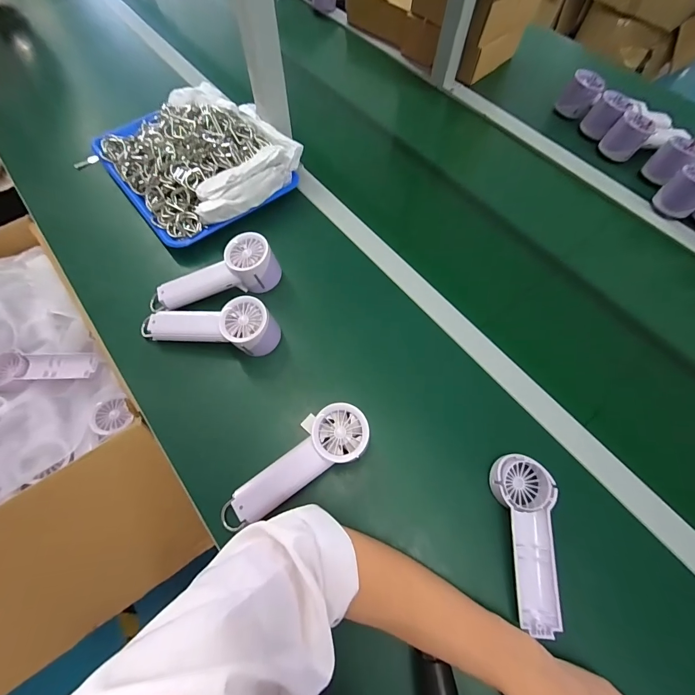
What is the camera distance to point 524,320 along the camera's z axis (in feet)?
1.957

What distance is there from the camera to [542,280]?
1.830ft

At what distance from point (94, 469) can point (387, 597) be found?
379mm

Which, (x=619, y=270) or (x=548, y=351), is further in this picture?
(x=619, y=270)

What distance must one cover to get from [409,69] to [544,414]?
0.852 m

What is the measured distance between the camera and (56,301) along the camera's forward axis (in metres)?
0.544

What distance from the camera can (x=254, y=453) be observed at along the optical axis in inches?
17.12

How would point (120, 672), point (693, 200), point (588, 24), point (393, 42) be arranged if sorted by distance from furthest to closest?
point (588, 24) → point (393, 42) → point (693, 200) → point (120, 672)

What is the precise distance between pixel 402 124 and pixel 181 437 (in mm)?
945

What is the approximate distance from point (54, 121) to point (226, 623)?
1059 millimetres

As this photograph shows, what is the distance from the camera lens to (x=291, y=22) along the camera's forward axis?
100.8 cm

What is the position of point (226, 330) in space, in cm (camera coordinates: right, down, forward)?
(-15.2, -2.1, 42.6)

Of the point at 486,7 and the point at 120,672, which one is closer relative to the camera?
the point at 120,672

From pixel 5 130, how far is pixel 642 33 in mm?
2692

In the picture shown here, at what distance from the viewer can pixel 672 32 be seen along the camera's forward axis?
64.29 inches

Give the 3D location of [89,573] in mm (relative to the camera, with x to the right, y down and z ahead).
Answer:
(-318, 278, 415)

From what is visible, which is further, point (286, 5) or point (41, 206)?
point (286, 5)

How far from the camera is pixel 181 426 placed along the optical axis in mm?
442

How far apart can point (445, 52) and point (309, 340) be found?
697 millimetres

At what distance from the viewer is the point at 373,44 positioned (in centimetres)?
86.4

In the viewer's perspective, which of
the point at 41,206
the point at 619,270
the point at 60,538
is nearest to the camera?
the point at 60,538

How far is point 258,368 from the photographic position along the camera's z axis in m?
0.474

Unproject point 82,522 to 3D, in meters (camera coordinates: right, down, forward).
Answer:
(-0.325, 0.214, 0.413)
